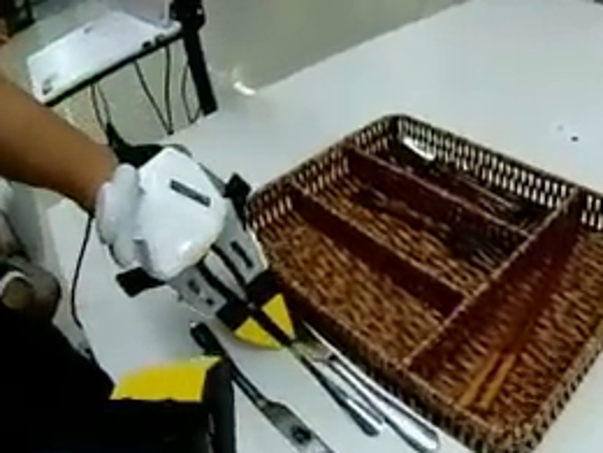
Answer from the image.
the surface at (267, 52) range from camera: 327 cm
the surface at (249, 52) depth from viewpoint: 335 cm
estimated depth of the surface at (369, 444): 35 cm
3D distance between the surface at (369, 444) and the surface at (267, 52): 322 cm
